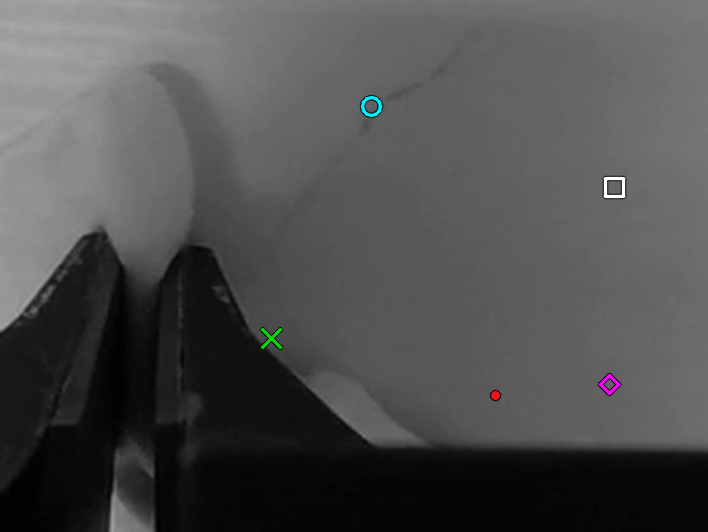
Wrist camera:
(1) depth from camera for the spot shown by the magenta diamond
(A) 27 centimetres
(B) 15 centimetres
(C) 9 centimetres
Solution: B
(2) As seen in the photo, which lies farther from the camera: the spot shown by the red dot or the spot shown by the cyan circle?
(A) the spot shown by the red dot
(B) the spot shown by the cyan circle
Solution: A
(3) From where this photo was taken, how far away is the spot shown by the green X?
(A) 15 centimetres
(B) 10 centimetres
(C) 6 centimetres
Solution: A
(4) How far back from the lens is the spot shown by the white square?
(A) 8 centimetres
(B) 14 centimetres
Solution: B
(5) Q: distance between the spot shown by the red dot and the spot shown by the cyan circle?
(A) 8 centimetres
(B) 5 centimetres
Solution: B
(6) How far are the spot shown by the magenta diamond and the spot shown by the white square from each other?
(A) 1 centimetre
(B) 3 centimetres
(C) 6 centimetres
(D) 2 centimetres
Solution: B
